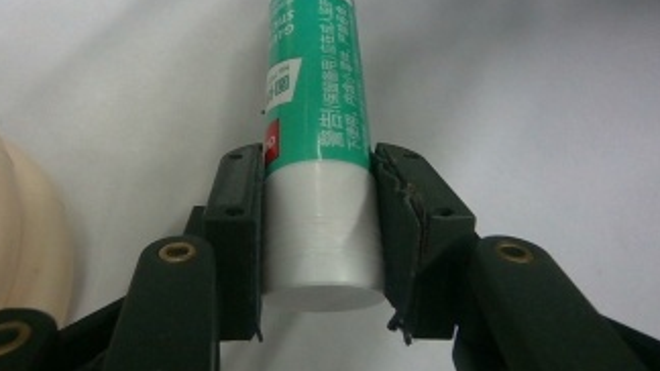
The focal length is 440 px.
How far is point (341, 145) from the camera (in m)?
0.084
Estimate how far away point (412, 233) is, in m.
0.071
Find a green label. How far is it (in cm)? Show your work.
Location: (314, 84)
Endpoints: (267, 75), (361, 75)
Span in the image = 361 - 267 = 94 px
Physical span: about 2.0 cm
Depth = focal length * physical span / span in the image = 440 * 2.0 / 94 = 9.4 cm
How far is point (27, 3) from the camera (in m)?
0.190
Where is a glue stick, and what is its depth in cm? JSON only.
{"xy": [322, 247], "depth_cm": 7.4}
